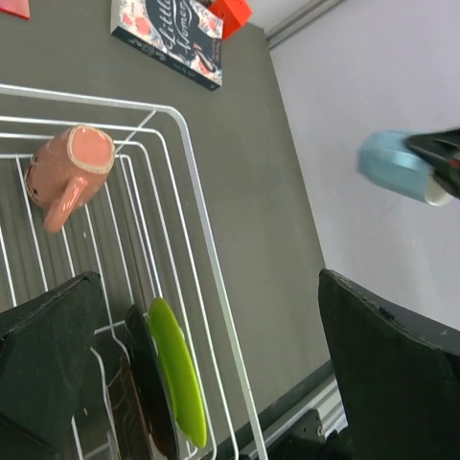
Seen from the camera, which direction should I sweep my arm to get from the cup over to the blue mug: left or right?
right
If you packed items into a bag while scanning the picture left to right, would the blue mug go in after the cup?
yes
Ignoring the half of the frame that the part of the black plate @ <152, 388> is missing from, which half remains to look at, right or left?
left
